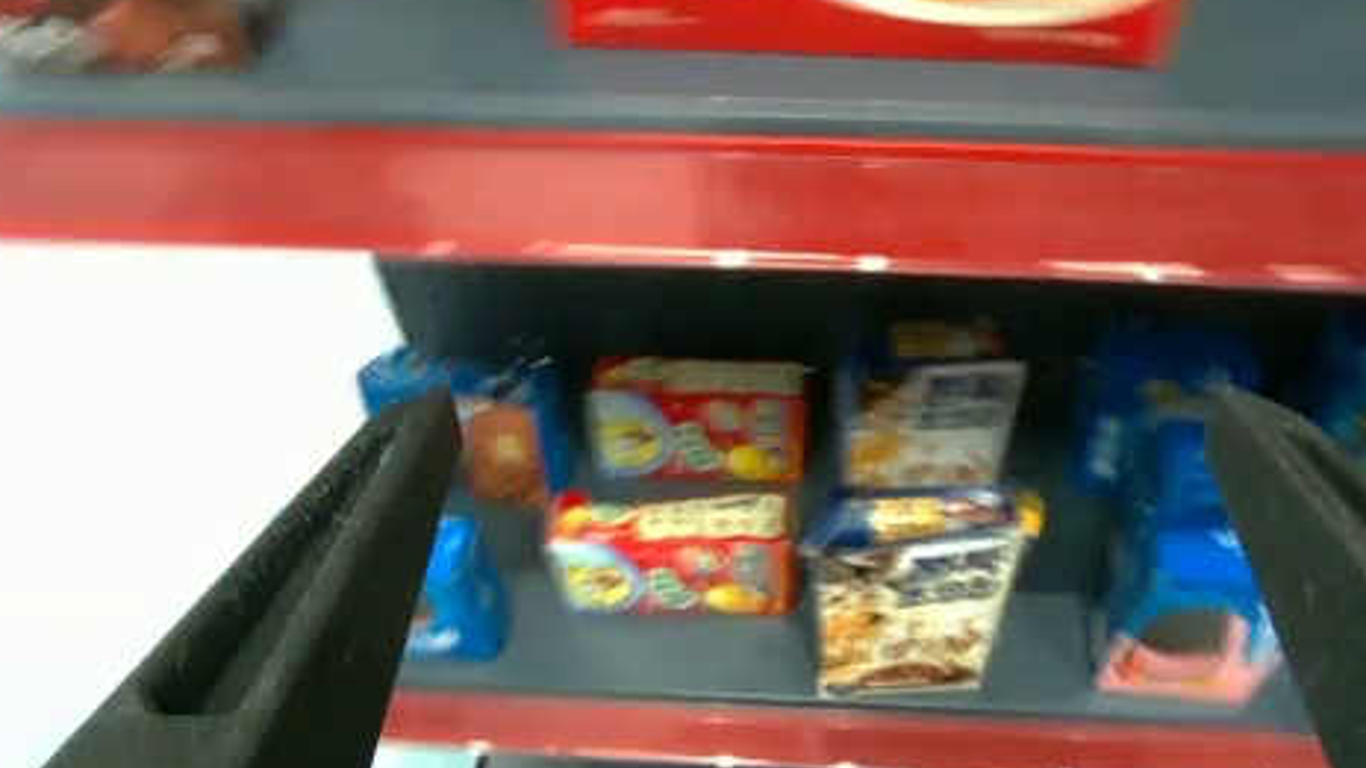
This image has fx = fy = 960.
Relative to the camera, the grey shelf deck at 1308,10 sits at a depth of 13 inches.
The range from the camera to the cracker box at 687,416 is 26 inches.
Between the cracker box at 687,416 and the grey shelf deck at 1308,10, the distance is 17 inches.
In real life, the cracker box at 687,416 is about 6 inches long.
